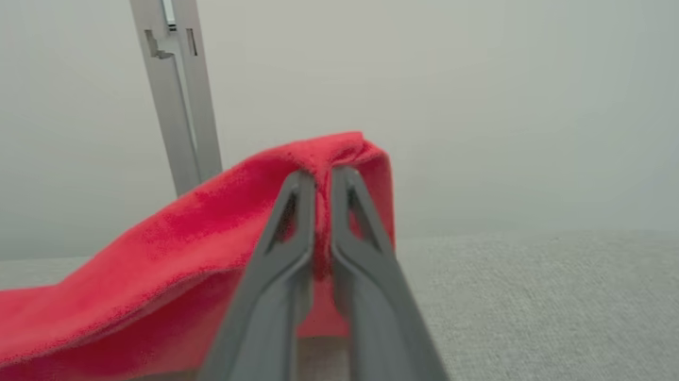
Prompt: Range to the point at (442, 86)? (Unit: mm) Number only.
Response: 617

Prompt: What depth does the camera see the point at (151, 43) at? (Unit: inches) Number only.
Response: 22.1

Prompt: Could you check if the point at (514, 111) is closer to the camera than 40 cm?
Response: no

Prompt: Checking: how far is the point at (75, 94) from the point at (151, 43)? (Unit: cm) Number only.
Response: 13.2

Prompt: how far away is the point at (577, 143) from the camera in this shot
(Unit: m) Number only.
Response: 0.676

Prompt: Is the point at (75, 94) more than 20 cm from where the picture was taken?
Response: yes

